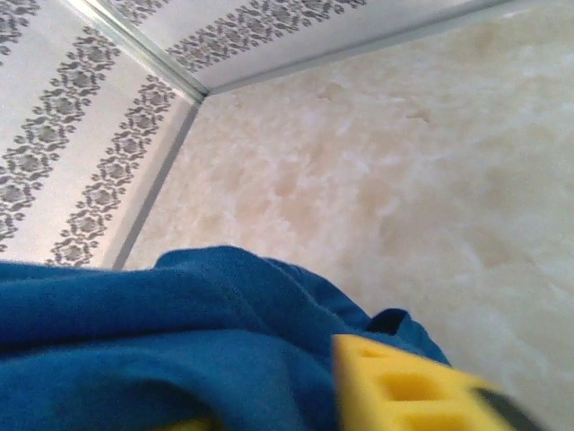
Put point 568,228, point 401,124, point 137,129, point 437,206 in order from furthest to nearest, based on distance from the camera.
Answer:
point 137,129 > point 401,124 > point 437,206 > point 568,228

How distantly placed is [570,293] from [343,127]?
0.931 ft

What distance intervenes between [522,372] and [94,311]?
257 mm

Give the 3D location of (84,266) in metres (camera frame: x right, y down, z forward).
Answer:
(-0.397, 0.092, 0.687)

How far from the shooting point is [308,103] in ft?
1.63

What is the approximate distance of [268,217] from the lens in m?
0.45

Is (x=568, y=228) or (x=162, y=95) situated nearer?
(x=568, y=228)

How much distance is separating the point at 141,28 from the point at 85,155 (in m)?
0.27

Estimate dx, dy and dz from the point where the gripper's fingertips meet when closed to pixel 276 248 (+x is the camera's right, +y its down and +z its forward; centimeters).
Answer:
(-1.3, -0.1, 32.5)

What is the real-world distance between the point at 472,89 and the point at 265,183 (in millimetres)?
266

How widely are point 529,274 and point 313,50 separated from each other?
1.499ft

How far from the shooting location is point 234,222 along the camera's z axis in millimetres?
494

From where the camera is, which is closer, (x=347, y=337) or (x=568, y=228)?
(x=347, y=337)

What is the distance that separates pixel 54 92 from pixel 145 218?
0.27 metres

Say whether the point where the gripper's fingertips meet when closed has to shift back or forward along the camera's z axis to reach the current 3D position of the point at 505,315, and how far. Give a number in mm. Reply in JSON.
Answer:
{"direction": "forward", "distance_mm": 151}

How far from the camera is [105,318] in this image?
7.6cm

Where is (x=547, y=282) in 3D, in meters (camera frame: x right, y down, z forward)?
(0.176, 0.043, 0.236)

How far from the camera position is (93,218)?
0.69 m

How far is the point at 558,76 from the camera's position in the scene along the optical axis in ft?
0.95

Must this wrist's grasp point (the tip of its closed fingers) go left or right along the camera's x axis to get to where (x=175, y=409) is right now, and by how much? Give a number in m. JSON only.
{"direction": "left", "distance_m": 0.019}

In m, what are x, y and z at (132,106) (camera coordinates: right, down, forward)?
(-0.318, -0.232, 0.720)

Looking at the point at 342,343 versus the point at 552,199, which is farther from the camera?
the point at 552,199

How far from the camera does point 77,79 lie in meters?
0.65

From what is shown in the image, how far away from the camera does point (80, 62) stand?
2.119 ft

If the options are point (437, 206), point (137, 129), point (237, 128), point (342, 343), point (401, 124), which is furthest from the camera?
point (137, 129)

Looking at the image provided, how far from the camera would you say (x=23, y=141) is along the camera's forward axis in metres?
0.60

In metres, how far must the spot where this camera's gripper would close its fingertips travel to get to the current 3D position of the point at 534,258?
0.23
